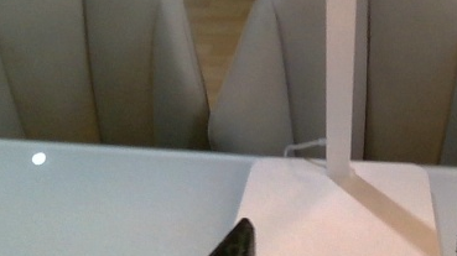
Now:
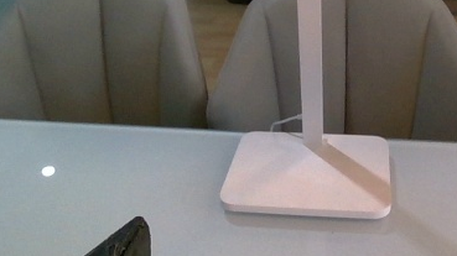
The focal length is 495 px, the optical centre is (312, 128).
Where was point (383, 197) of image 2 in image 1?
[429, 249]
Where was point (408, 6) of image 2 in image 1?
[441, 4]
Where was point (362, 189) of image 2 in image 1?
[400, 235]
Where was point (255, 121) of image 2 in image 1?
[264, 136]
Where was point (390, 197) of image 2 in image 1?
[438, 249]
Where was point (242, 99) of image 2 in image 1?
[248, 111]
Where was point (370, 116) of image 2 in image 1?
[394, 128]
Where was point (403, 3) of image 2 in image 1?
[436, 0]
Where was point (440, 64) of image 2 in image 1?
out of view
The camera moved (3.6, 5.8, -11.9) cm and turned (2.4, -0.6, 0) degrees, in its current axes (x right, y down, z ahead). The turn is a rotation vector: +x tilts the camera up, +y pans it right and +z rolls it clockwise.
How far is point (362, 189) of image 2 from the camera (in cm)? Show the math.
Match in image 1: (400, 235)
Lens distortion: small
Corrected for the turn = (400, 235) rotated by (-2.4, 0.6, 0) degrees = (406, 257)
Parallax in y = 257 - 189 = 68 px
Pixels from centre = 257 - 128 = 129 px
Depth = (focal length × move down - pixels from centre × move ahead) / parallax = (495 × 5.8 - 129 × (-11.9)) / 68 = (2871 - (-1535.1)) / 68 = 4406.1 / 68 = 64.8 cm
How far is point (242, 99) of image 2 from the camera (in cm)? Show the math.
Match in image 1: (248, 111)
Lens distortion: small
Corrected for the turn = (248, 111) rotated by (-2.4, 0.6, 0) degrees = (253, 132)
Parallax in y = 132 - 99 = 33 px
Pixels from centre = 132 - 128 = 4 px
Depth = (focal length × move down - pixels from centre × move ahead) / parallax = (495 × 5.8 - 4 × (-11.9)) / 33 = (2871 - (-47.6)) / 33 = 2918.6 / 33 = 88.4 cm
